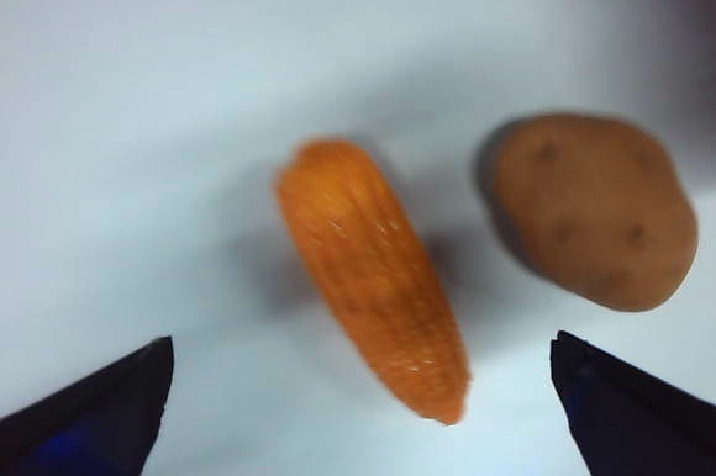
The fingertips will meet the potato at (593, 209) after a gripper-frame move of 8.4 centimetres right, 1.0 centimetres up and 8.2 centimetres forward.
The distance from the fingertips to the corn at (374, 280) is 8.4 centimetres.
